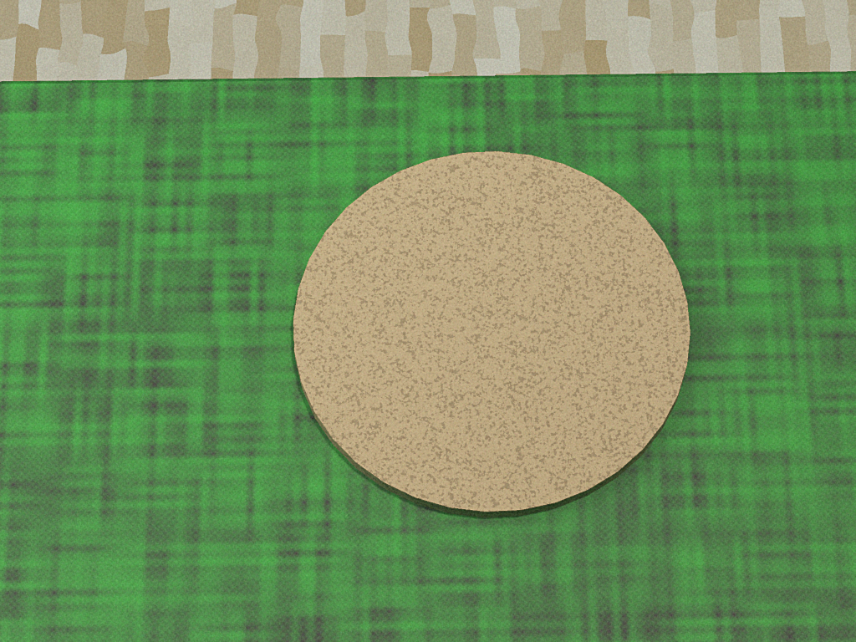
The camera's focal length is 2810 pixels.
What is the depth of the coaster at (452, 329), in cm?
66.9
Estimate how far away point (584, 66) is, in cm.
154.7
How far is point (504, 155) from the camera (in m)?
0.690
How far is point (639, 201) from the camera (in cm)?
68.9
